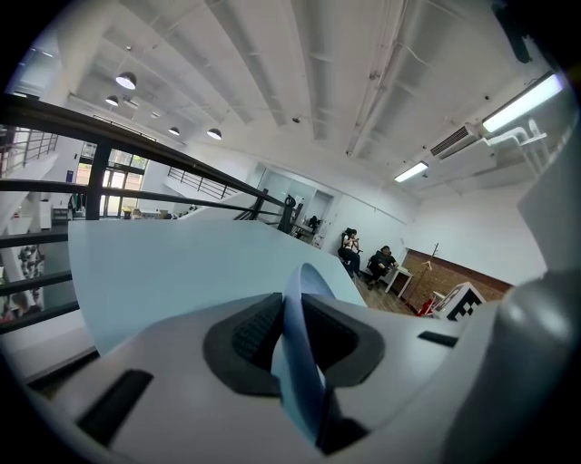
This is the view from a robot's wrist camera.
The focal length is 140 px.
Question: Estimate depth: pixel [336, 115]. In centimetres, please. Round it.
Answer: approximately 261 cm

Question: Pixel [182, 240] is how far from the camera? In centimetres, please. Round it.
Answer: approximately 37 cm

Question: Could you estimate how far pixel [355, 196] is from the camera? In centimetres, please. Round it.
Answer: approximately 380 cm

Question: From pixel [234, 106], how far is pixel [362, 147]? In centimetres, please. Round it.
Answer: approximately 399 cm

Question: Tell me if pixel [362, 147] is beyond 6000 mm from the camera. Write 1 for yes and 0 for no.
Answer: 0

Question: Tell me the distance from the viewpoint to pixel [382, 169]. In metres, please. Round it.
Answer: approximately 3.56 m

